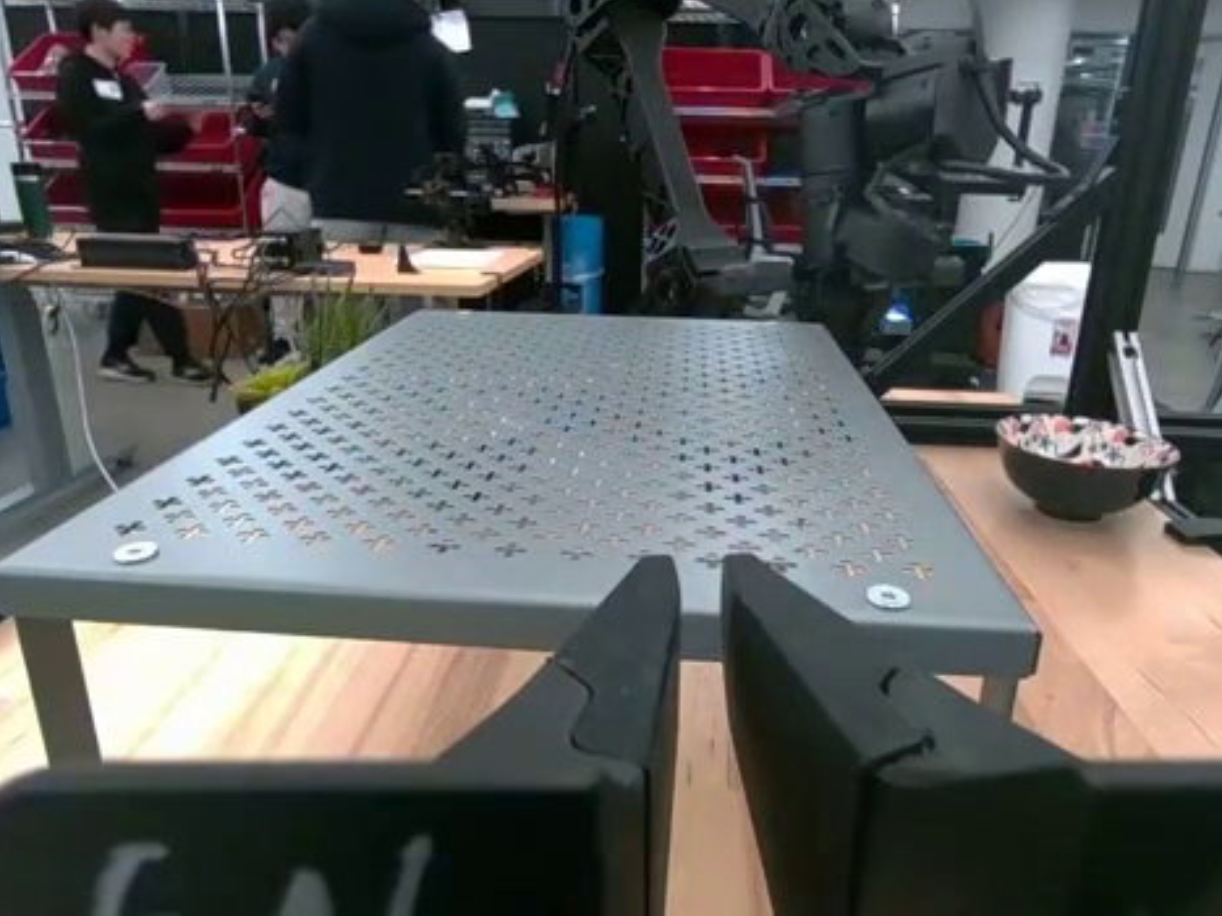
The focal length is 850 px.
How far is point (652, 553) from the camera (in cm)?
20.3
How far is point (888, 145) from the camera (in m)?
0.553
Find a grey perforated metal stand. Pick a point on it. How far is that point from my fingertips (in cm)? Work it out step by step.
Where the fingertips would meet: at (706, 601), depth ≈ 11.0 cm
Grey perforated metal stand: at (542, 446), depth ≈ 27.0 cm
Ahead = object depth − fingertip depth = 27.0 − 11.0 = 16.0 cm
Right of the fingertips ≈ -3.7 cm
Down from the fingertips ≈ -2.1 cm
Total distance = √(ahead² + right² + down²) = √(16.0² + (-3.7)² + (-2.1)²) = 16.6 cm
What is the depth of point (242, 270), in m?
2.097
